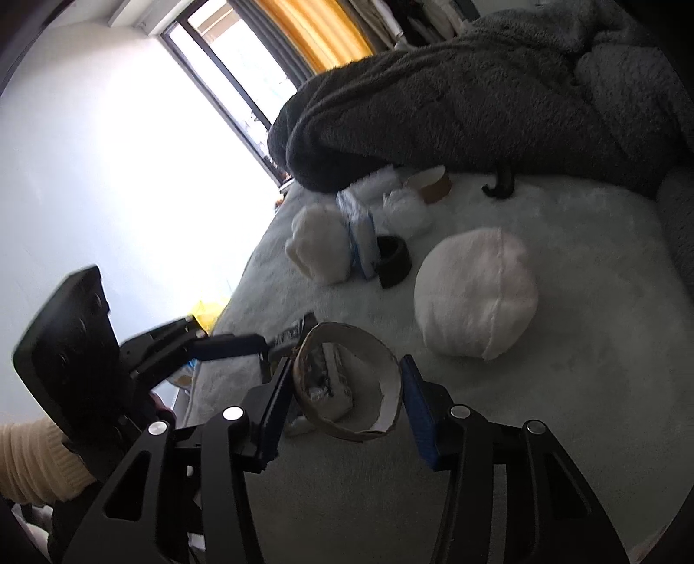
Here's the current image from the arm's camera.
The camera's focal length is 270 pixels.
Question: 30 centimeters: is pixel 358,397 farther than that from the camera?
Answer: No

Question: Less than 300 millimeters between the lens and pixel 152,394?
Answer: Yes

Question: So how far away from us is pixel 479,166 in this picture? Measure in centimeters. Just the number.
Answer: 23.7

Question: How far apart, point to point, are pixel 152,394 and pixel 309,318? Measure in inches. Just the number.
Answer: 5.5

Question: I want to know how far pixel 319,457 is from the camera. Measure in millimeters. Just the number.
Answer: 124

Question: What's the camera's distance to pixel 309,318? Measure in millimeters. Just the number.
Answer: 175

